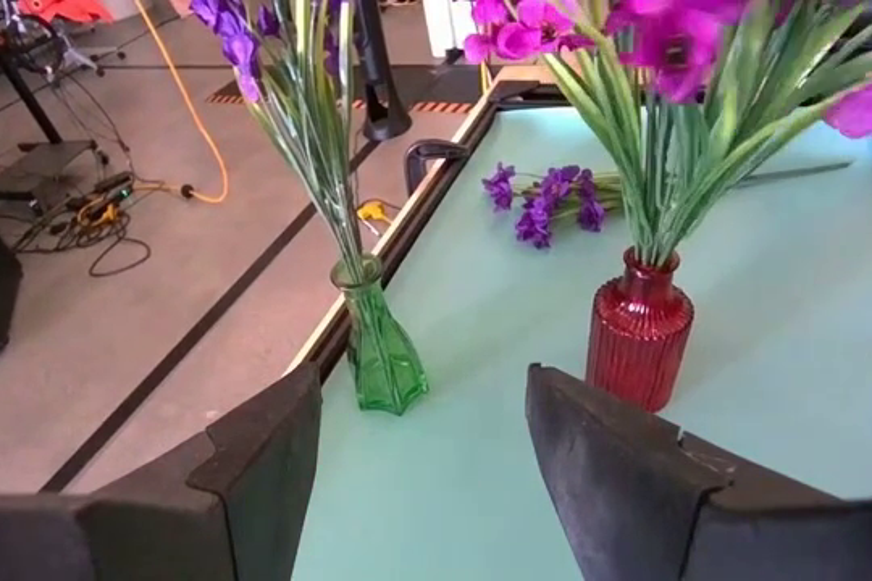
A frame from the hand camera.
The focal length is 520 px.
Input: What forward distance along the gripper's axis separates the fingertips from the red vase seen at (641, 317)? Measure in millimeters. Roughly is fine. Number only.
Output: 206
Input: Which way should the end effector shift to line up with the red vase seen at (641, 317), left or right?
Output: right
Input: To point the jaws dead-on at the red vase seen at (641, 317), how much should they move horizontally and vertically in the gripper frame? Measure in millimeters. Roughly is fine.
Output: 154 to the right; 69 down
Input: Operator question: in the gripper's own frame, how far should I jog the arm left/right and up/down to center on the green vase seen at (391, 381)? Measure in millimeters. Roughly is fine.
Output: 2 to the left; 140 down
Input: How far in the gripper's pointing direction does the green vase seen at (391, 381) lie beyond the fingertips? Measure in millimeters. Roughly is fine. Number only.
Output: 253
